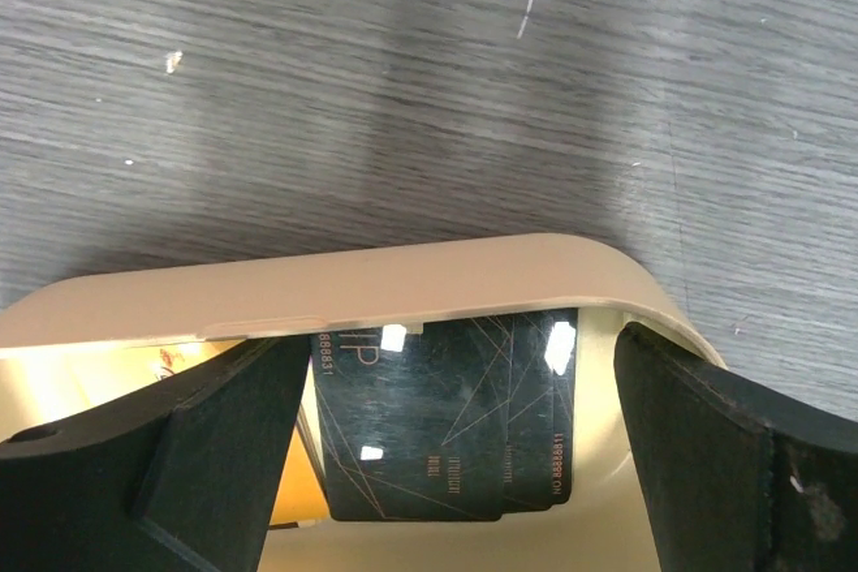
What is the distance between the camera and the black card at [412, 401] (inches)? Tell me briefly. Somewhere near 6 inches.
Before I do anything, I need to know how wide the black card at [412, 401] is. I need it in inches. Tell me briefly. 2 inches
